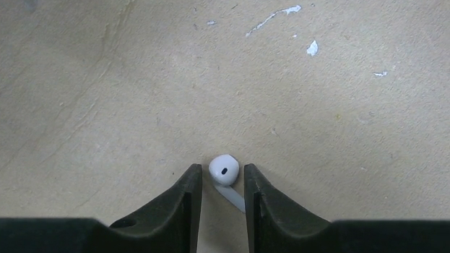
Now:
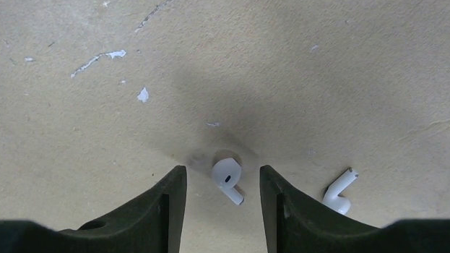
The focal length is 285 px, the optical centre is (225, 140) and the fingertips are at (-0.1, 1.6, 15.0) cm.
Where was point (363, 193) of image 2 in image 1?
out of view
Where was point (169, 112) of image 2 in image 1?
[337, 64]
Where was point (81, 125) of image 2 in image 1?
[245, 88]
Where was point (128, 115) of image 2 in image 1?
[295, 71]
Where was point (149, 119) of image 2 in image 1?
[316, 74]
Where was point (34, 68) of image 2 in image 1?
[213, 31]
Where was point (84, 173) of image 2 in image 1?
[237, 149]
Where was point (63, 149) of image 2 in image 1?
[221, 119]
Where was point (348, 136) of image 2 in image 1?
out of view
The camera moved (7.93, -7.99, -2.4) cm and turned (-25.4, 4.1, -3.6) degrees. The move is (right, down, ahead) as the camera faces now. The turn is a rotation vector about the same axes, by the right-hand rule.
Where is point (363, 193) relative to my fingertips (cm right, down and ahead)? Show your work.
Same point in image 1: out of view, so can't triangulate
Depth by eye ~ 16.7 cm
Right of the camera = (x - centre x) * depth / focal length = (363 - 225) * 16.7 / 285 = 8.1 cm
Down from the camera = (y - centre y) * depth / focal length = (193 - 140) * 16.7 / 285 = 3.1 cm
From the fingertips = (right, down, depth) - fingertips = (8.1, 3.1, 16.7) - (-0.1, 1.6, 15.0) = (8.2, 1.5, 1.7) cm
Would closing now pinch that exact spot? no
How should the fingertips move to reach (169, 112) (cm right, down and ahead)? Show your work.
Same point in image 1: (337, 64)
Lens distortion: small
Corrected for the turn = (337, 64) rotated by (25.4, -4.1, 3.6) degrees = (349, -87)
Disparity in y = -87 - 112 = -199 px
Pixels from centre = -87 - 140 = -227 px
Depth = (focal length * move down - pixels from centre * move ahead) / disparity = (285 * (-7.99) - (-227) * (-2.4)) / (-199) = (-2277.15 - 544.8) / (-199) = -2821.95 / (-199) = 14.2 cm
Right of the camera = (x - centre x) * depth / focal length = (169 - 225) * 14.2 / 285 = -2.8 cm
Down from the camera = (y - centre y) * depth / focal length = (112 - 140) * 14.2 / 285 = -1.4 cm
From the fingertips = (right, down, depth) - fingertips = (-2.8, -1.4, 14.2) - (-0.1, 1.6, 15.0) = (-2.7, -3.0, -0.8) cm
Would closing now pinch that exact spot? no
